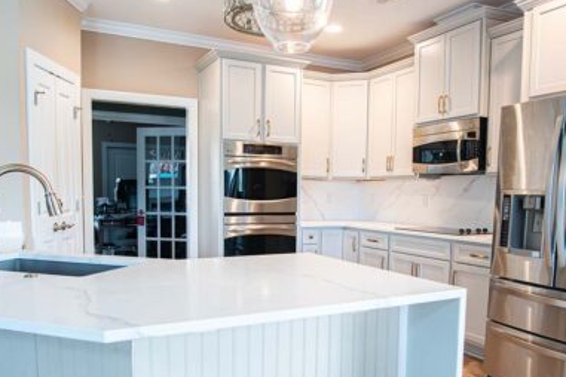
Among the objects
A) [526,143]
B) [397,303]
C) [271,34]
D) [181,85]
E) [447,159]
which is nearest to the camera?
[397,303]

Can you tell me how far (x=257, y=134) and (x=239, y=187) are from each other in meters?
0.53

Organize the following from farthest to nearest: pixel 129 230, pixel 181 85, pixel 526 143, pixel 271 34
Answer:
pixel 129 230 > pixel 181 85 > pixel 526 143 > pixel 271 34

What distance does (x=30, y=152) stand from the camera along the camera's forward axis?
2978 mm

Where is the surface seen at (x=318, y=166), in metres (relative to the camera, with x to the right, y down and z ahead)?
(0.38, -0.22, 4.84)

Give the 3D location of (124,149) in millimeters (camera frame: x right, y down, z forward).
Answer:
(-2904, -698, 8411)

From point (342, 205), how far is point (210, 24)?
2.35m

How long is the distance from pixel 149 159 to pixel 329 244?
235cm

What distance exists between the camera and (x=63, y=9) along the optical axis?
138 inches

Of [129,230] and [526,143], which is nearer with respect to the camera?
[526,143]

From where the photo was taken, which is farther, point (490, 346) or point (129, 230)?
point (129, 230)

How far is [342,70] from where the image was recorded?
208 inches

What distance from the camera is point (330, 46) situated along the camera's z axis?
15.8 ft

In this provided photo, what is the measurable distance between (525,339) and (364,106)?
2.86 metres

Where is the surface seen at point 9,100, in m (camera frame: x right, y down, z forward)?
(-1.69, -0.54, 2.88)

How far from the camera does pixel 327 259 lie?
2090 millimetres

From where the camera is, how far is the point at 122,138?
27.8 ft

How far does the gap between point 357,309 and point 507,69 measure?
2863 millimetres

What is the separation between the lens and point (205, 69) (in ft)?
14.5

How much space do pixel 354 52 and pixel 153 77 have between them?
211 cm

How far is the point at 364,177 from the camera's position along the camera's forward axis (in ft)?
15.7

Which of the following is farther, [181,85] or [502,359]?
[181,85]

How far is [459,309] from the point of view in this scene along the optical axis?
4.79ft
